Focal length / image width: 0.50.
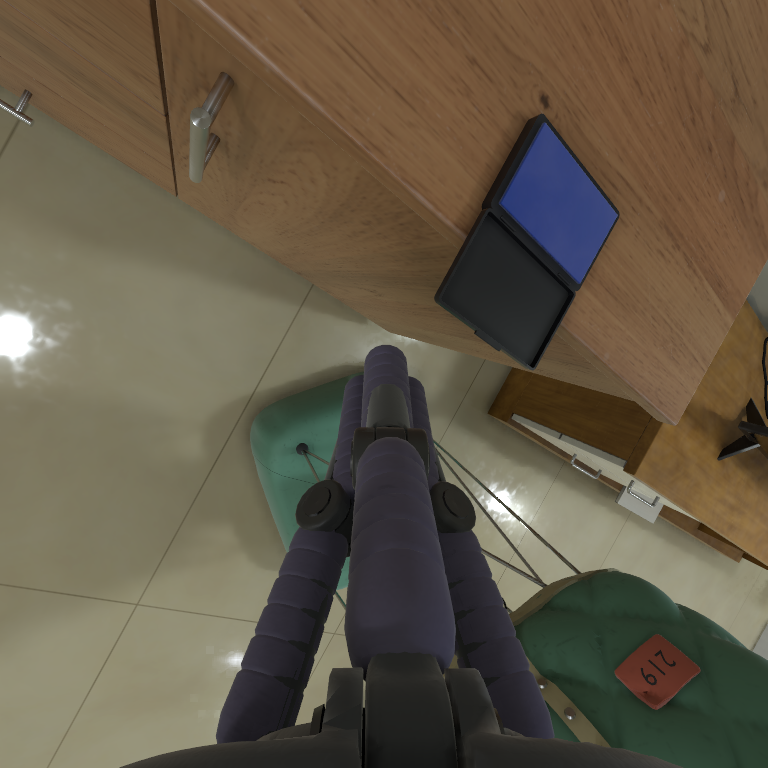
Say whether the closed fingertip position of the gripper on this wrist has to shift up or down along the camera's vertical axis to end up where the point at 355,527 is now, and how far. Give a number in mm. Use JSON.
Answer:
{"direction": "down", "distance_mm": 18}

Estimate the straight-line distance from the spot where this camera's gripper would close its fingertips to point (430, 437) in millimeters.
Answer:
21

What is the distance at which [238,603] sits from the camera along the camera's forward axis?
116.1cm

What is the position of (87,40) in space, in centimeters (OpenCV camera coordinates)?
(-23.8, -27.6, 32.5)

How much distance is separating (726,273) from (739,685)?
39.1 centimetres

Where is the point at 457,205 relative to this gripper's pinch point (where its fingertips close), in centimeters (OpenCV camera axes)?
(4.9, -12.5, 14.1)

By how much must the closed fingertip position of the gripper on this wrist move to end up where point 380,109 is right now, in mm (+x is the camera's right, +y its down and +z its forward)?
(-2, -165, 105)

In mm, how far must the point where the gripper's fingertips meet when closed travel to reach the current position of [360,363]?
1020

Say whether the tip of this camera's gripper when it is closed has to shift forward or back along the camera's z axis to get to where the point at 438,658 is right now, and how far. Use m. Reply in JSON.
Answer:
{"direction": "back", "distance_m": 0.086}

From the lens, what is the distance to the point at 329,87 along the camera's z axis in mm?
222

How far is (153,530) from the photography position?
1.013 meters

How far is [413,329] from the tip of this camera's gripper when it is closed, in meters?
0.713

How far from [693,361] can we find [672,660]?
11.65 inches

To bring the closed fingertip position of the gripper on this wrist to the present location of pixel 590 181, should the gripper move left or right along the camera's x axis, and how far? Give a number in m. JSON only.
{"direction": "right", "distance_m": 0.151}

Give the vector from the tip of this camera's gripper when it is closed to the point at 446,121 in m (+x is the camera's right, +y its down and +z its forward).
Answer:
(0.039, -0.170, 0.124)

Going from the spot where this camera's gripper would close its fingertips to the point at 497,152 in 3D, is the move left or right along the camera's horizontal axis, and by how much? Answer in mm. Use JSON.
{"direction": "right", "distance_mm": 77}

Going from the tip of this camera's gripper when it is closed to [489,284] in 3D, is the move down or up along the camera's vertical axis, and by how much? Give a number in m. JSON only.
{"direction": "up", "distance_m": 0.076}

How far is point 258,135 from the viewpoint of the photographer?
327 mm

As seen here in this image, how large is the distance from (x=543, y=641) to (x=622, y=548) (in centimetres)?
191.4

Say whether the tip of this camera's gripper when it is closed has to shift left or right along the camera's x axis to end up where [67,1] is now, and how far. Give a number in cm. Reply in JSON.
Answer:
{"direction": "left", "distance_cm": 22.0}
